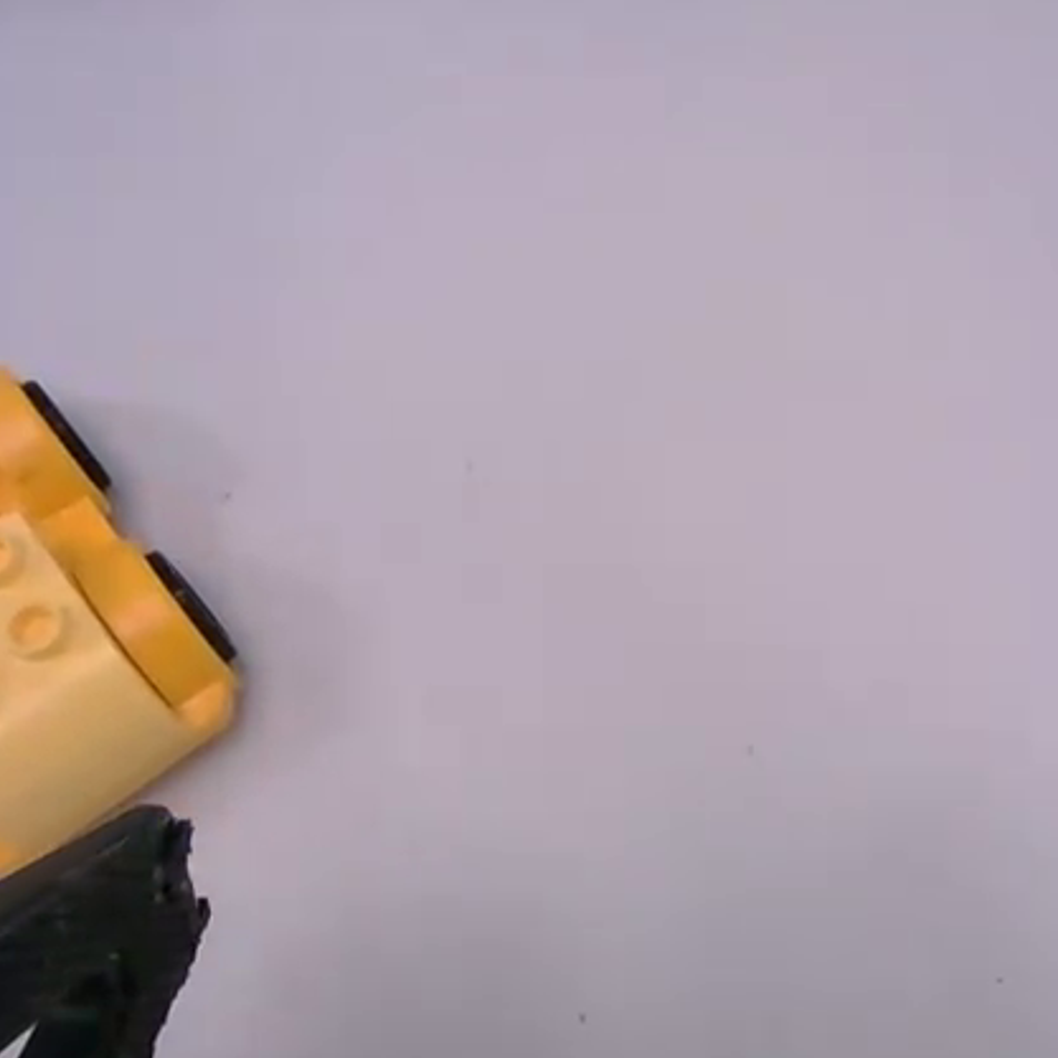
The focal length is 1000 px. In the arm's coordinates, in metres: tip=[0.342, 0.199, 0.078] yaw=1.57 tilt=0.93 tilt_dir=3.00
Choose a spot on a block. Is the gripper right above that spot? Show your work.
Block: at (31, 724)
Where the gripper would land: (573, 928)
Offset right in the image: about -0.094 m
Offset up in the image: about 0.029 m
Image right, in the arm's axes = (cos(yaw), sin(yaw)) = (cos(1.57), sin(1.57)) = (0.001, 1.000)
Image up, in the arm's axes = (-sin(yaw), cos(yaw)) = (-1.000, 0.001)
Move = offset right * image right + offset up * image up = -0.094 * (0.001, 1.000) + 0.029 * (-1.000, 0.001) = (-0.029, -0.094) m
Goal = tip + move = (0.342, 0.199) + (-0.029, -0.094) = (0.313, 0.105) m
Distance to move = sqrt((-0.029)^2 + (-0.094)^2) = 0.098 m
Lined up (within 0.02 m)? 0.098 >= 0.02, so no
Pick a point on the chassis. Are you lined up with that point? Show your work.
Chassis: at (6, 452)
Where the gripper would land: (573, 928)
Offset right in the image: about -0.115 m
Offset up in the image: about 0.082 m
Image right, in the arm's axes = (cos(yaw), sin(yaw)) = (cos(1.57), sin(1.57)) = (0.001, 1.000)
Image up, in the arm's axes = (-sin(yaw), cos(yaw)) = (-1.000, 0.001)
Move = offset right * image right + offset up * image up = -0.115 * (0.001, 1.000) + 0.082 * (-1.000, 0.001) = (-0.082, -0.115) m
Goal = tip + move = (0.342, 0.199) + (-0.082, -0.115) = (0.260, 0.084) m
Distance to move = sqrt((-0.082)^2 + (-0.115)^2) = 0.141 m
Lined up (within 0.02 m)? 0.141 >= 0.02, so no
